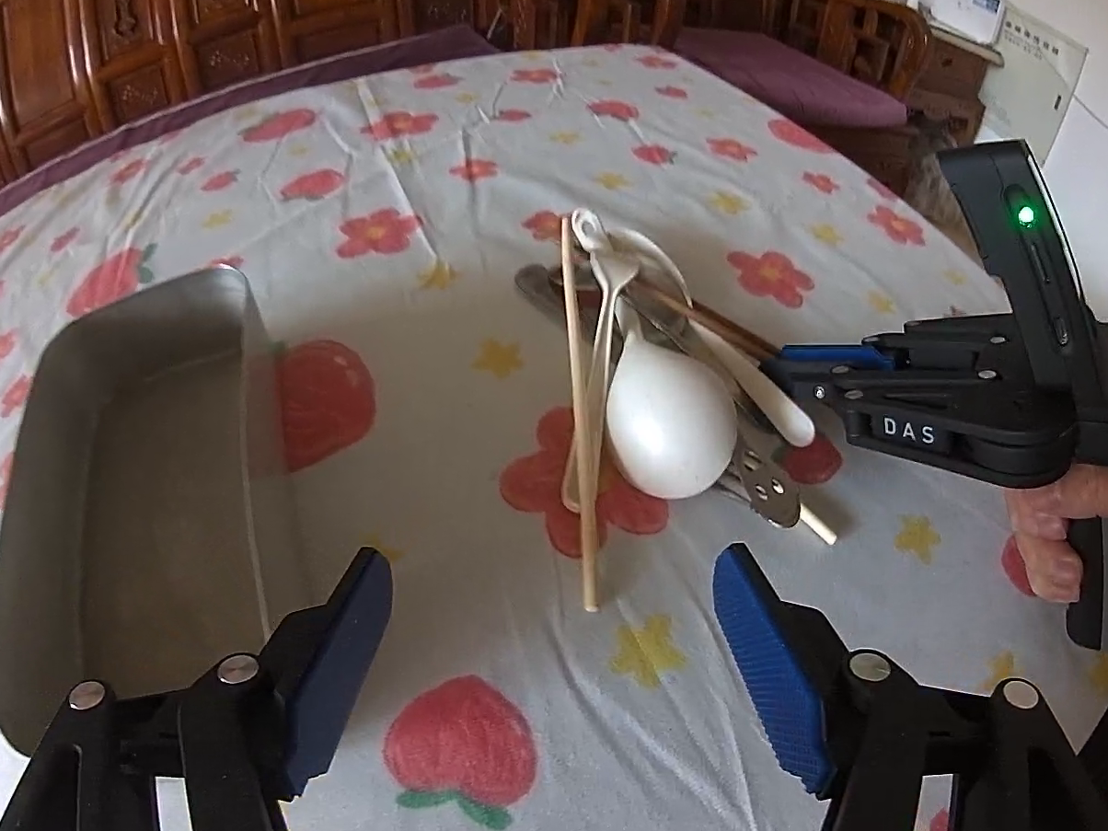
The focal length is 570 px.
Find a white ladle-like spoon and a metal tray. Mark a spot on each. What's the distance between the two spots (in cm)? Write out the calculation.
White ladle-like spoon: at (669, 412), depth ≈ 21.0 cm
Metal tray: at (147, 546), depth ≈ 19.1 cm
Offset in the image plane ≈ 22.3 cm
Depth offset = 21.0 - 19.1 = 1.9 cm
Distance = √(offset in the image plane² + depth offset²) = √(22.3² + 1.9²) = 22.4 cm
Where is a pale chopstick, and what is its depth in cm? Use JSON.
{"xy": [587, 558], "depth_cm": 19.6}
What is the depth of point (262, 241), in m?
0.325
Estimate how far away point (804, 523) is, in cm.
21.3
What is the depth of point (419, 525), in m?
0.209
